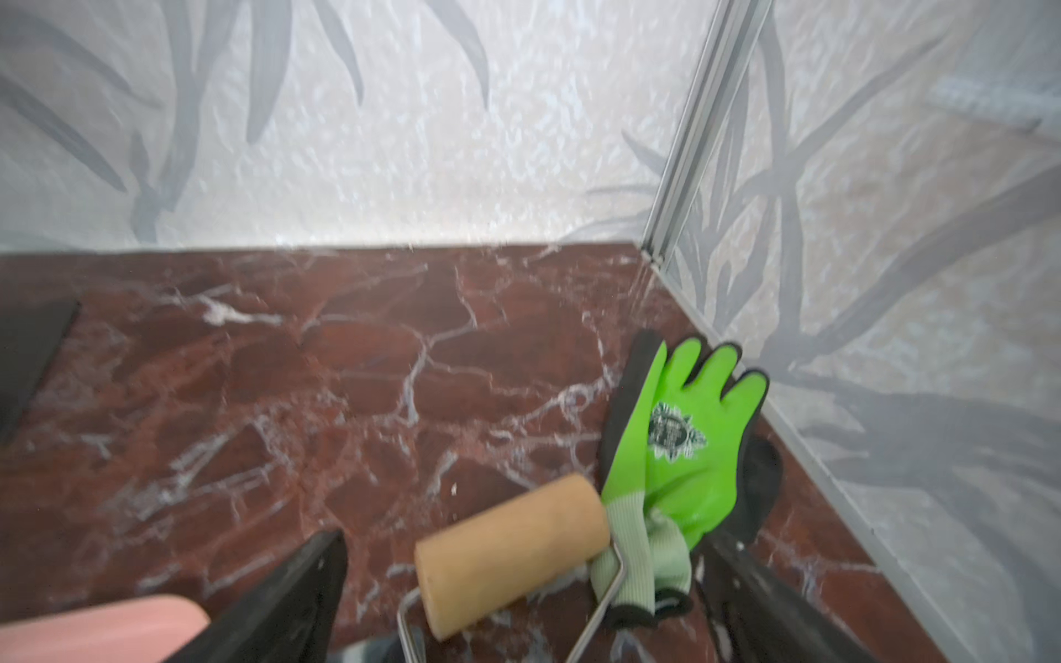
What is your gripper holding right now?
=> Nothing
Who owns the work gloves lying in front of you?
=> I can't tell from the photo who owns them.
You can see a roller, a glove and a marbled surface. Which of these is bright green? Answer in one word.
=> Glove
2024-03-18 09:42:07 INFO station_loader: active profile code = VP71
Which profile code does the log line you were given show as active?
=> VP71
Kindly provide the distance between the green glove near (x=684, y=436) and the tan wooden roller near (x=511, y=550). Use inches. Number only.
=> 5.7
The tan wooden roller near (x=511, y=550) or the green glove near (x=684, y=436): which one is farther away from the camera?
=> green glove
